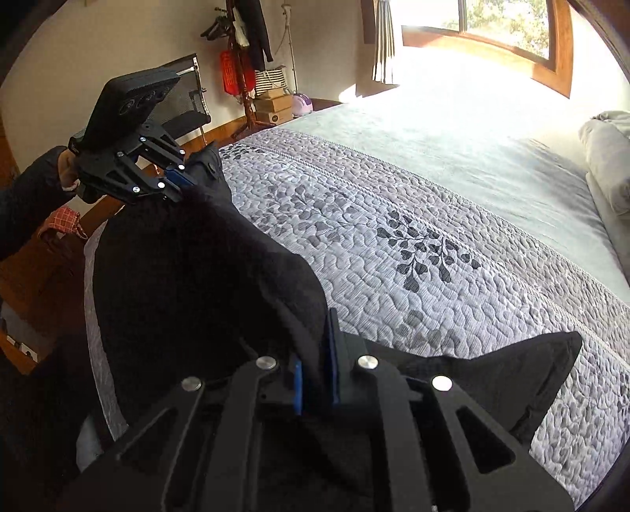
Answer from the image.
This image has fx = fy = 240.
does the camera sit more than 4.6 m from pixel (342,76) No
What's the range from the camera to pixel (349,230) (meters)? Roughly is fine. 0.42 m
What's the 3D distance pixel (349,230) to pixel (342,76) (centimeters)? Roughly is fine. 224 cm
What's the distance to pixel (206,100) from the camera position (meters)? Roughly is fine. 1.72 m
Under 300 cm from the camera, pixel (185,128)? Yes
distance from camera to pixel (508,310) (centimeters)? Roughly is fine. 28 cm
